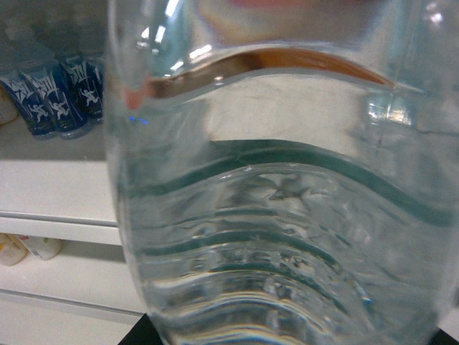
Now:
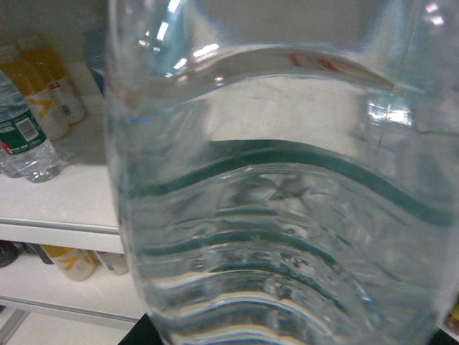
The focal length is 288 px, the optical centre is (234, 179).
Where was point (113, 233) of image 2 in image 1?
out of view
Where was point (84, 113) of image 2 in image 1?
[16, 114]
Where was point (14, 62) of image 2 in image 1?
out of view
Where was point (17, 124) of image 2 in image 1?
out of view
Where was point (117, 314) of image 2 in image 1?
[36, 294]
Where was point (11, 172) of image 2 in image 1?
out of view
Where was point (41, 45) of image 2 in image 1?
out of view
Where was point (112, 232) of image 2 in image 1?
out of view
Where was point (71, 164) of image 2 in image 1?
out of view
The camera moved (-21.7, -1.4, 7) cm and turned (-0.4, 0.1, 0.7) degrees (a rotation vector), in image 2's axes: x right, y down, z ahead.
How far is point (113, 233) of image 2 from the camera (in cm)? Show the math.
Same point in image 1: out of view, so can't triangulate
Estimated depth ~ 37.1 cm
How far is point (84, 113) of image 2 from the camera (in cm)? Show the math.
Same point in image 1: (16, 114)
Lens distortion: small
Corrected for the turn = (16, 114) rotated by (0.4, -0.1, -0.7) degrees = (14, 114)
Parallax in x = 14 - 84 = -70 px
Pixels from centre = 14 - 234 = -220 px
Depth = (focal length * move right - pixels from centre * move ahead) / parallax = (288 * (-21.7) - (-220) * 7) / (-70) = (-6249.6 - (-1540)) / (-70) = -4709.6 / (-70) = 67.3 cm
